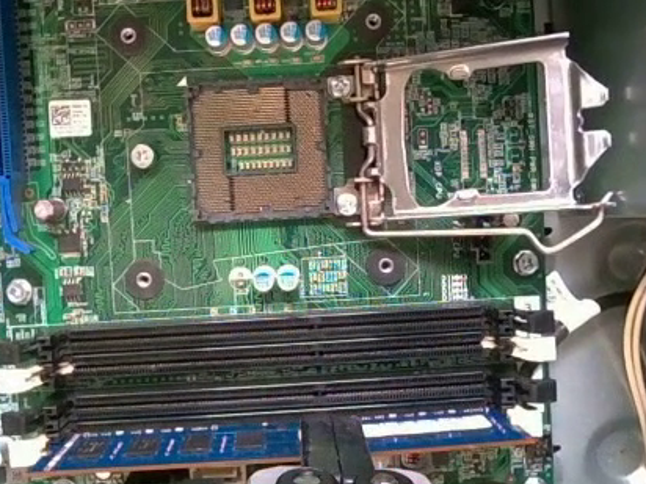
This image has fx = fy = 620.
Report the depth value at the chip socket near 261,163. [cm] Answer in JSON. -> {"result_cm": 19.0}
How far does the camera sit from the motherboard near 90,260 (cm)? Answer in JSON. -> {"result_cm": 19.2}
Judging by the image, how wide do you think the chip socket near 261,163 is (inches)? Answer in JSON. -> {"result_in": 1.6}
